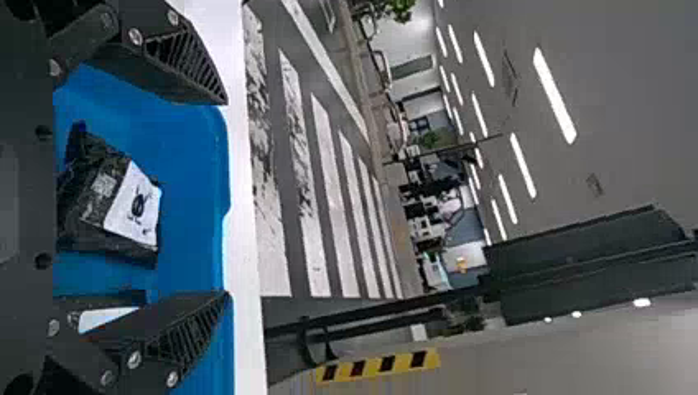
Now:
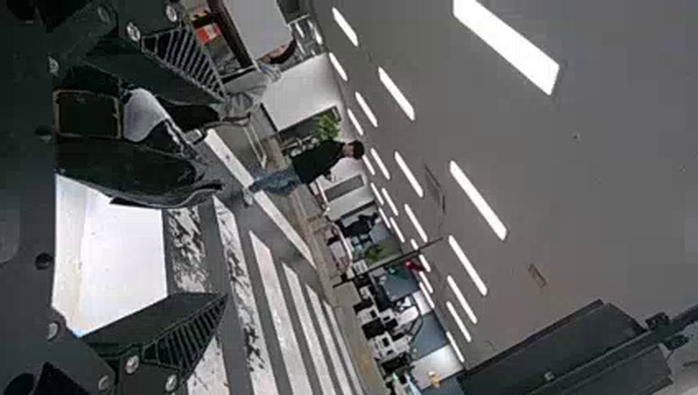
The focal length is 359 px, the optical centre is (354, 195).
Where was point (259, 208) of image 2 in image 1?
[323, 73]
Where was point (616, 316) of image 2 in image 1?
[663, 222]
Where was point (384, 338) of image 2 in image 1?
[423, 220]
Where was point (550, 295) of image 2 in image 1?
[602, 207]
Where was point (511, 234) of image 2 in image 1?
[580, 139]
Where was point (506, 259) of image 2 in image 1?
[566, 165]
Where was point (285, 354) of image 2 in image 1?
[331, 210]
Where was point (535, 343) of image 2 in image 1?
[569, 231]
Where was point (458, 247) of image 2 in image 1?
[518, 146]
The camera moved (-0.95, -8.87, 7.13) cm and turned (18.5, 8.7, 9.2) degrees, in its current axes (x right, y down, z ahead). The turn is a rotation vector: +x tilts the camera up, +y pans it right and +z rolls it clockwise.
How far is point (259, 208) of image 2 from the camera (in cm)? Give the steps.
Same point in image 1: (323, 73)
Lens distortion: small
Without the rotation = (323, 73) rotated by (-18.5, -8.7, -9.2) degrees = (260, 202)
Parallax in y = 202 - 208 = -6 px, too small to triangulate
Estimated depth ≈ 486.4 cm
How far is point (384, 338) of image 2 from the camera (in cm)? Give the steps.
Same point in image 1: (423, 220)
Lens distortion: small
Without the rotation = (423, 220) rotated by (-18.5, -8.7, -9.2) degrees = (383, 334)
Parallax in y = 334 - 338 = -4 px, too small to triangulate
Estimated depth ≈ 865.2 cm
